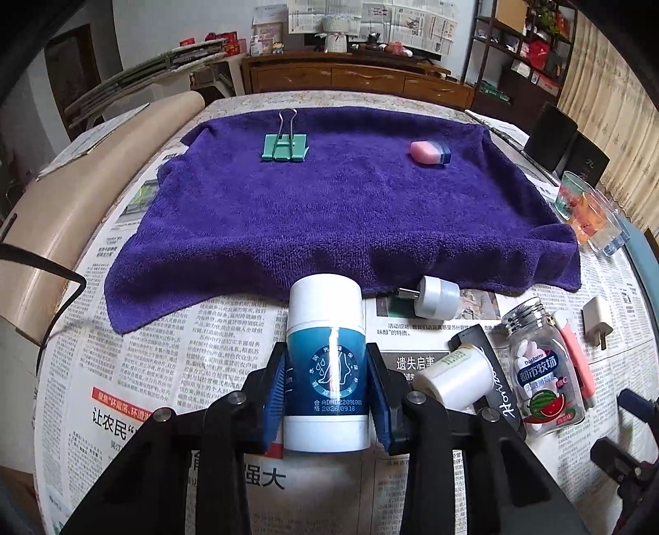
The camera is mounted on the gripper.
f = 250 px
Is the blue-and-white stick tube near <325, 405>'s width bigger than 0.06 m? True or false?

False

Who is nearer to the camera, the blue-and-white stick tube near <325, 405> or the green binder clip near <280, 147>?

blue-and-white stick tube

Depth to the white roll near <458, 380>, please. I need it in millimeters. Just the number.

91

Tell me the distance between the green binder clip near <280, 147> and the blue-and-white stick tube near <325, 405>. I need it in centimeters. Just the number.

21.5

